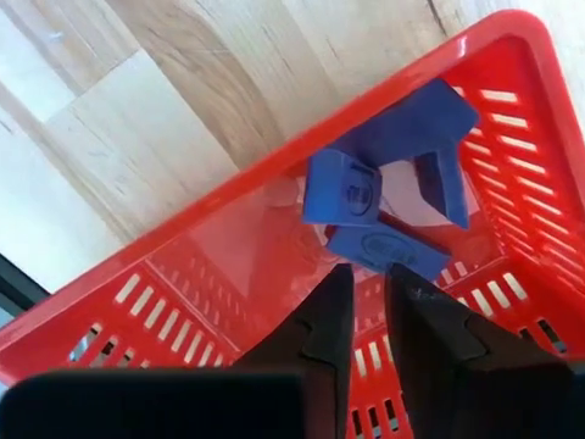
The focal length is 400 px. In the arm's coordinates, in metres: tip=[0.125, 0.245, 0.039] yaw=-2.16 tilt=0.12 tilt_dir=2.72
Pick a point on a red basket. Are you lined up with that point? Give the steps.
Red basket: pixel (535, 232)
Where the gripper would land: (369, 241)
Gap right in the picture: about 0.044 m
Gap up in the picture: about 0.013 m
Picture right, in the arm's axes = (cos(yaw), sin(yaw)) = (cos(-2.16), sin(-2.16)) = (-0.556, -0.831)
Picture up, in the arm's axes = (-sin(yaw), cos(yaw)) = (0.831, -0.556)
Move = gap right * picture right + gap up * picture up = 0.044 * (-0.556, -0.831) + 0.013 * (0.831, -0.556) = (-0.014, -0.044) m
New position = tip + move = (0.125, 0.245) + (-0.014, -0.044) = (0.111, 0.201) m
Length of the move = sqrt((-0.014)^2 + (-0.044)^2) = 0.046 m
Lined up (within 0.02 m)? 0.046 >= 0.02, so no
